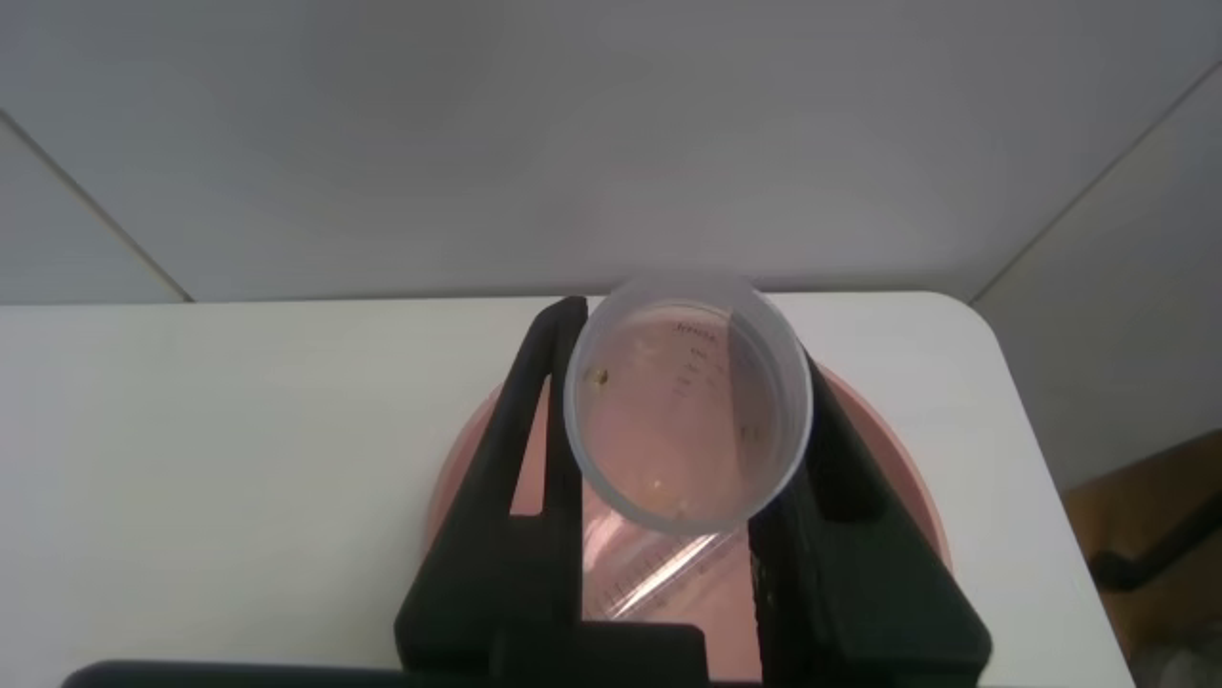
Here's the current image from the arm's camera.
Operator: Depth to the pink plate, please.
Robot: 22.2 centimetres
